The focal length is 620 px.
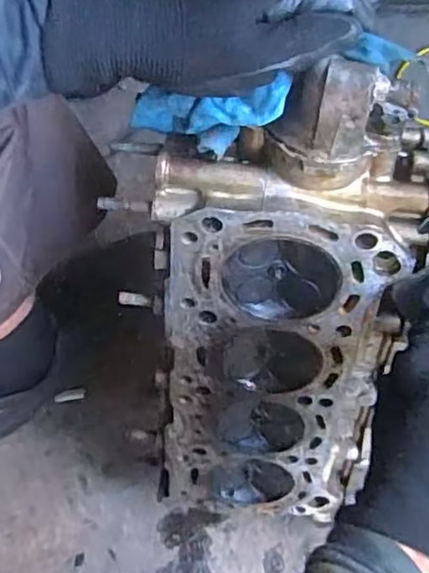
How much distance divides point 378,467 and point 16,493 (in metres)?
0.487

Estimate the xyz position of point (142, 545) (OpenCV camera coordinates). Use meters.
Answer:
(-0.064, 0.245, 0.701)

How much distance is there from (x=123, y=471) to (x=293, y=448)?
253 mm

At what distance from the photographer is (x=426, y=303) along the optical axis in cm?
37.0

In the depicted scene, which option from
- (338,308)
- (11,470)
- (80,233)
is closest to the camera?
(338,308)

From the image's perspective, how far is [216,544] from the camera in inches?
27.32

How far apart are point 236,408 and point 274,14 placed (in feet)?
1.042

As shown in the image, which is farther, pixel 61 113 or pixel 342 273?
pixel 61 113

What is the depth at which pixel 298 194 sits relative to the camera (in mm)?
366

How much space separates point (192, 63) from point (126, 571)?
55.0 centimetres

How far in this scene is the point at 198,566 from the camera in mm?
689

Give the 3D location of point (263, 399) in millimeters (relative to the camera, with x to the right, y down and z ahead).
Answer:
(40, 81, 506)

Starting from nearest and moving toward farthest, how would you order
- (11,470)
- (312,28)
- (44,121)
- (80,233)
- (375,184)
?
(312,28) → (375,184) → (44,121) → (80,233) → (11,470)

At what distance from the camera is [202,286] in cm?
41.7

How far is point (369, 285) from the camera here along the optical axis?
15.61 inches

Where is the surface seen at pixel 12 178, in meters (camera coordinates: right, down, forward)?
(-0.145, -0.082, 0.468)

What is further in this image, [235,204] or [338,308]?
[338,308]

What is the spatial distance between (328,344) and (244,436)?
140 mm

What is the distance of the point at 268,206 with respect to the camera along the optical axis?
0.364m

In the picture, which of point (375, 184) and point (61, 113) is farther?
point (61, 113)

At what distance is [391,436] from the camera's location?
0.341 metres

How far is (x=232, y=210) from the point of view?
36.8 cm

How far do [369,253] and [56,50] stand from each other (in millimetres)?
213
